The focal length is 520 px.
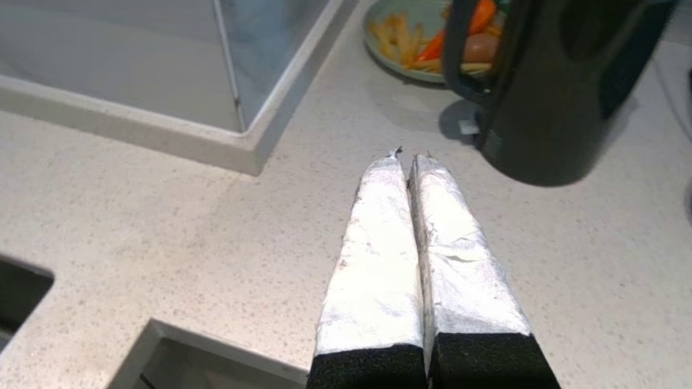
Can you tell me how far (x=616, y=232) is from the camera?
0.502m

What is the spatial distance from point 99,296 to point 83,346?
1.80 inches

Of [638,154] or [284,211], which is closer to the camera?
[284,211]

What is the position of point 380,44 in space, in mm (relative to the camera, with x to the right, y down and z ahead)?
(45, -193, 668)

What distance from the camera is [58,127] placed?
584mm

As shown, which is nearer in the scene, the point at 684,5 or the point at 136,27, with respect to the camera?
the point at 136,27

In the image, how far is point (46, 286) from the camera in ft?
1.591

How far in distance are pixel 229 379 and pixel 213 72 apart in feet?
0.974

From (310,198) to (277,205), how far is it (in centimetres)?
3.5

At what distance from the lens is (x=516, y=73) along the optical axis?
1.541 ft

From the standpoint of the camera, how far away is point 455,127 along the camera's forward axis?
59.5cm

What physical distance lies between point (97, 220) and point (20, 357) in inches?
5.52

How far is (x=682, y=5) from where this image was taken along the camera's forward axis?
2.173 feet

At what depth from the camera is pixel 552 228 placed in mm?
506

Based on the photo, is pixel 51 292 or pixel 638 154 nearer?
pixel 51 292

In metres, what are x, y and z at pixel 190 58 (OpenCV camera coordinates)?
(-0.136, -0.120, 0.461)

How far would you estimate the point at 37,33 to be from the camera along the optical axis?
19.62 inches
